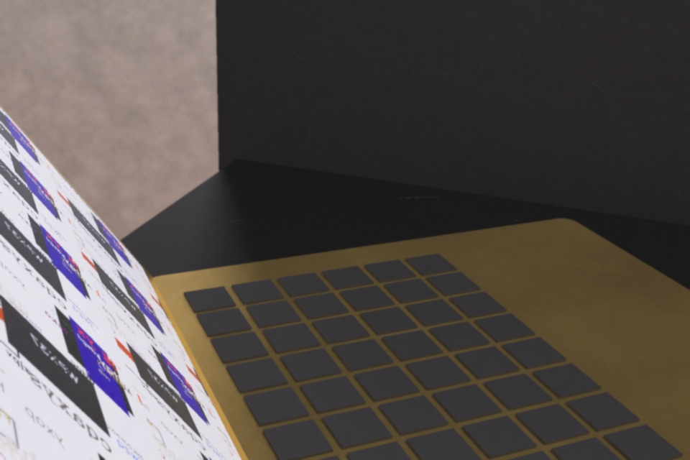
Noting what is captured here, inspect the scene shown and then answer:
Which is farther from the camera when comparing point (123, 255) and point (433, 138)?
point (433, 138)

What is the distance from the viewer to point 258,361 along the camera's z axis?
0.309m

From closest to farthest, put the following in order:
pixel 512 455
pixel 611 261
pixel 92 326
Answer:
pixel 92 326, pixel 512 455, pixel 611 261

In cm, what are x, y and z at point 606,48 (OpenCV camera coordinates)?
(12.8, -8.9, 45.1)

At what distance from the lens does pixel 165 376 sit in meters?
0.234

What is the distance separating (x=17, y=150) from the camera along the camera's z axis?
0.913 ft

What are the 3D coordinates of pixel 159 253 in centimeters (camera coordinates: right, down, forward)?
(-8.3, 1.1, 41.6)

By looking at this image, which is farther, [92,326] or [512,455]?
[512,455]

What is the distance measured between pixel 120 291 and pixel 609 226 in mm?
281

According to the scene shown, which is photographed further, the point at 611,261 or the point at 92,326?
the point at 611,261

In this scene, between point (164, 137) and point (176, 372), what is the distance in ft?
7.001

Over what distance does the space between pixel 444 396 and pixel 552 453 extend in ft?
0.129

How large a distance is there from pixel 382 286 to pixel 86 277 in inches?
6.16

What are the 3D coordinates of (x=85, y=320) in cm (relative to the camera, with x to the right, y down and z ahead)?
(-5.5, 1.9, 19.5)

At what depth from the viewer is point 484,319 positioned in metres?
0.342

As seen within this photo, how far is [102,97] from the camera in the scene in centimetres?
228.9

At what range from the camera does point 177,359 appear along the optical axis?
27.1 cm

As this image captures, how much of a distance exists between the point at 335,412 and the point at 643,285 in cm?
15.8

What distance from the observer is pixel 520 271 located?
1.259 feet

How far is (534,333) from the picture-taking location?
1.095ft

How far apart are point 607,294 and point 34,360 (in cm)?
27.2

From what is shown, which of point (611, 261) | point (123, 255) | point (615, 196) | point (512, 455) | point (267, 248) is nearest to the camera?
point (512, 455)

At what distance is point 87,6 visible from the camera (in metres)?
2.203
